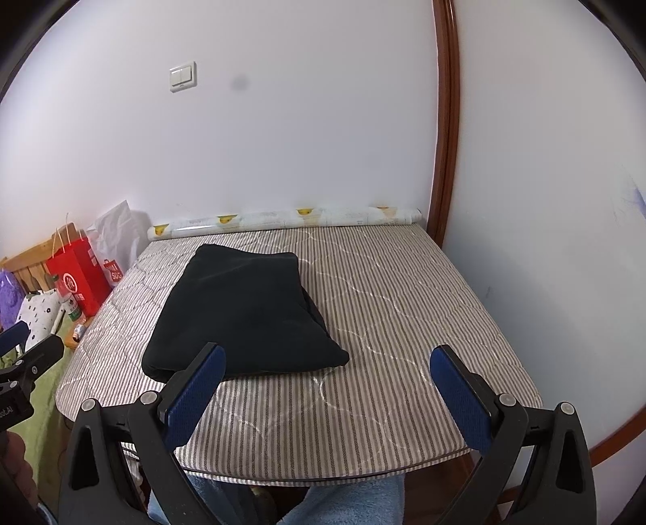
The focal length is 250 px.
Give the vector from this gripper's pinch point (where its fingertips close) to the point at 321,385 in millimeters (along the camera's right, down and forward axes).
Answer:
(-11, 127, 205)

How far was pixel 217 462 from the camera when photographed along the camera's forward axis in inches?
8.84

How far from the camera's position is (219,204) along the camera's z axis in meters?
0.707

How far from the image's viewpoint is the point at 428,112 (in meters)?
0.612

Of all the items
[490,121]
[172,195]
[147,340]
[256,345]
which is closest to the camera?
[256,345]

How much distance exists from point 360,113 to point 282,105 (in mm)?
223

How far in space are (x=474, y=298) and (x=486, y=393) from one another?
489mm

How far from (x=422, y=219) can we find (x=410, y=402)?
66.9cm

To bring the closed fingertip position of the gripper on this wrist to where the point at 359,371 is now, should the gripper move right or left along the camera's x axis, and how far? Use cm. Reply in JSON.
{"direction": "right", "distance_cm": 4.5}

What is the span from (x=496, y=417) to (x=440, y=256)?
0.608 meters

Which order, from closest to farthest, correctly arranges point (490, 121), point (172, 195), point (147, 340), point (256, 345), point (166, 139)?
point (256, 345)
point (147, 340)
point (490, 121)
point (166, 139)
point (172, 195)

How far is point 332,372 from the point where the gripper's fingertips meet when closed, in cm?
25.0

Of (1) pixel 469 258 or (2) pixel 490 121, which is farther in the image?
(1) pixel 469 258

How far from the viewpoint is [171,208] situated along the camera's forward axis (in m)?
0.684

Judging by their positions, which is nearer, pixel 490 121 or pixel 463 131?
pixel 490 121

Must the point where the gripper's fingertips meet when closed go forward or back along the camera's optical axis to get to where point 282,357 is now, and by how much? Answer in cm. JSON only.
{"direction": "forward", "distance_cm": 18.2}

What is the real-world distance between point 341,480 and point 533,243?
1.899ft

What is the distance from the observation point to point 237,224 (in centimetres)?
69.2

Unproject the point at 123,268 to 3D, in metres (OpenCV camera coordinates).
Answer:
(-0.691, -0.011, 0.631)

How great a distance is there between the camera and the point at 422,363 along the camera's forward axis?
359 mm

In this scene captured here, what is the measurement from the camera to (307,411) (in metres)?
0.299

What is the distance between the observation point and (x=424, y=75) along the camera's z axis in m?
0.538

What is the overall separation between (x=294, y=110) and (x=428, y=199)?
1.710ft

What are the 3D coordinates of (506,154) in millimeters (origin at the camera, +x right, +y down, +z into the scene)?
(431, -283, 441)

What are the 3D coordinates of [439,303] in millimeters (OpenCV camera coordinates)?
(225, 65, 469)

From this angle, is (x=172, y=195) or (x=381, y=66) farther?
(x=172, y=195)

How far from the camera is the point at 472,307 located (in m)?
0.455
